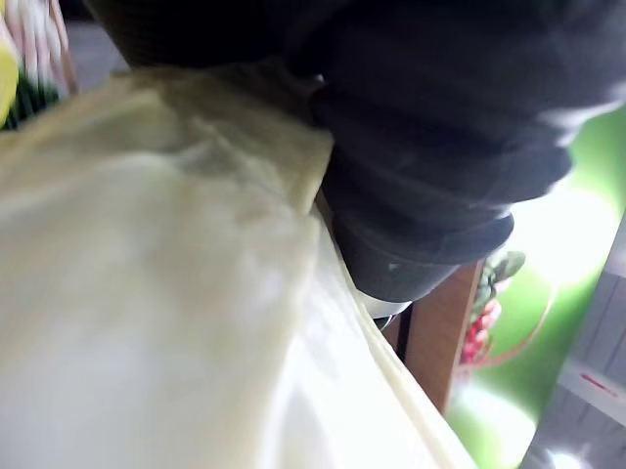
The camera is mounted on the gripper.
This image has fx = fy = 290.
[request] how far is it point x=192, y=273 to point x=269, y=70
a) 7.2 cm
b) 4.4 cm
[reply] a
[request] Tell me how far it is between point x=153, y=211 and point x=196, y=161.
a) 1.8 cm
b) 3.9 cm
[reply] a
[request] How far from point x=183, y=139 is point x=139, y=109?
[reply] 1.4 cm
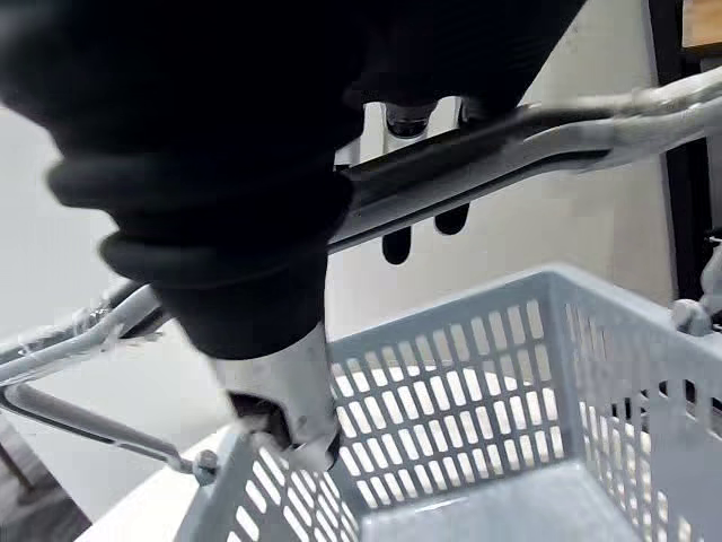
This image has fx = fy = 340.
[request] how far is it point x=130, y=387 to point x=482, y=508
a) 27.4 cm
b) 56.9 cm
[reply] b
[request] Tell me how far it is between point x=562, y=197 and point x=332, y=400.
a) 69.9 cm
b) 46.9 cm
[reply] a
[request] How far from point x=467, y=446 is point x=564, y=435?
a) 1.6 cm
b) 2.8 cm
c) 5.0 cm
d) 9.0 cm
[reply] d
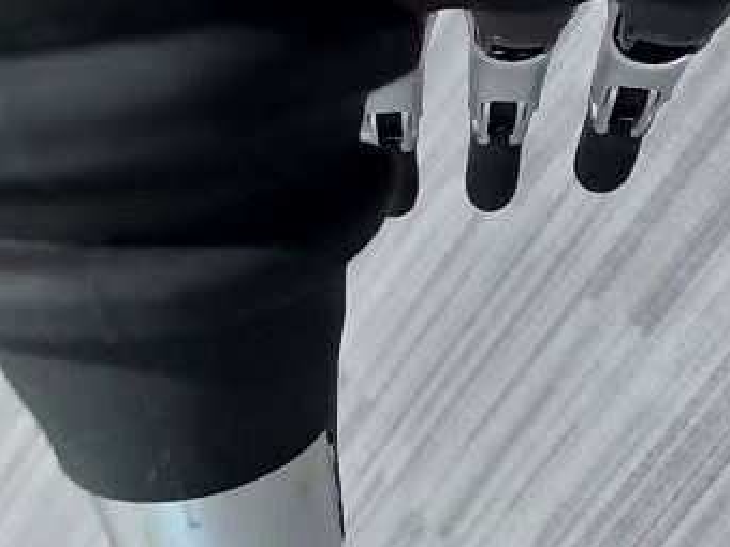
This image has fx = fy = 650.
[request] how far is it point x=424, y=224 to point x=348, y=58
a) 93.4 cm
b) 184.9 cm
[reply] a
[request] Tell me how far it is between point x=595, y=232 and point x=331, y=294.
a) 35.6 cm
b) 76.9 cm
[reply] b
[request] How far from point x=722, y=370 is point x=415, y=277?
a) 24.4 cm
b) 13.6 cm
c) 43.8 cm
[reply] c
